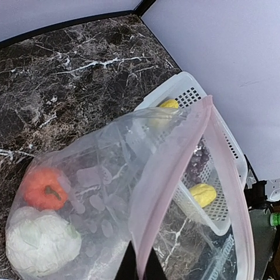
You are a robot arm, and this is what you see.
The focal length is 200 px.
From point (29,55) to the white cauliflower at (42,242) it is 368 millimeters.
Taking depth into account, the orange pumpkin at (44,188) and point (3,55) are 293 millimeters apart.
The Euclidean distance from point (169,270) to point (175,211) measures 150 millimeters.
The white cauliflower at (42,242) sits 223 millimeters from the camera.
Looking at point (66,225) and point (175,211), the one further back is point (175,211).
